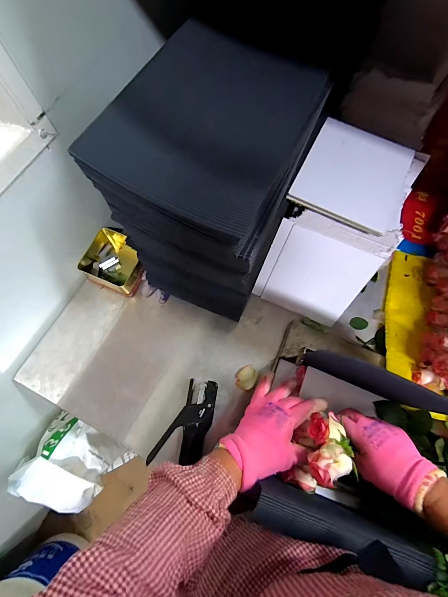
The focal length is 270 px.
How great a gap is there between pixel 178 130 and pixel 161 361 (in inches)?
15.65

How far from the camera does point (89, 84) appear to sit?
1.292 feet

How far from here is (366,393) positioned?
1.523 ft

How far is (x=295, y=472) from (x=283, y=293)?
0.998 ft

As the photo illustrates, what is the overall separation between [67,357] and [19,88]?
417 mm

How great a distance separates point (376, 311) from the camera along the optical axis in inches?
22.99

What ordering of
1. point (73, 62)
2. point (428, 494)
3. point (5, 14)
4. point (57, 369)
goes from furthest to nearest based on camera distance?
point (57, 369)
point (73, 62)
point (428, 494)
point (5, 14)

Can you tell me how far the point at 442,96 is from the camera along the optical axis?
0.568 meters

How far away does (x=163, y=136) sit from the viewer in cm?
30.8

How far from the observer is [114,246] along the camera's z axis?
23.65 inches

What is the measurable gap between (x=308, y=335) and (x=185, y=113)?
423 mm

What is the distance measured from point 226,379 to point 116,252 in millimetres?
374

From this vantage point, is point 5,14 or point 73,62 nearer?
point 5,14

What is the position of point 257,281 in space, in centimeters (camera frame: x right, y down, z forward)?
(6.8, -3.5, 56.0)

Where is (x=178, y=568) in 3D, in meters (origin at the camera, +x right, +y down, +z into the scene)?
(-0.042, 0.246, 0.246)

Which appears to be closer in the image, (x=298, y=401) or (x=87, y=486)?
(x=298, y=401)

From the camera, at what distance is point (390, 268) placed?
1.999 ft

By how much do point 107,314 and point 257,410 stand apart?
36.3cm

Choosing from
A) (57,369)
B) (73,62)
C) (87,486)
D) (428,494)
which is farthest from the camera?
(87,486)

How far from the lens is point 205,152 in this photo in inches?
12.15

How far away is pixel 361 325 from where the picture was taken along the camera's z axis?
1.875ft

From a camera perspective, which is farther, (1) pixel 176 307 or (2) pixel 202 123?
(1) pixel 176 307

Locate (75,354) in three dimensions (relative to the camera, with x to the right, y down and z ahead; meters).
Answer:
(-0.289, 0.108, 0.524)
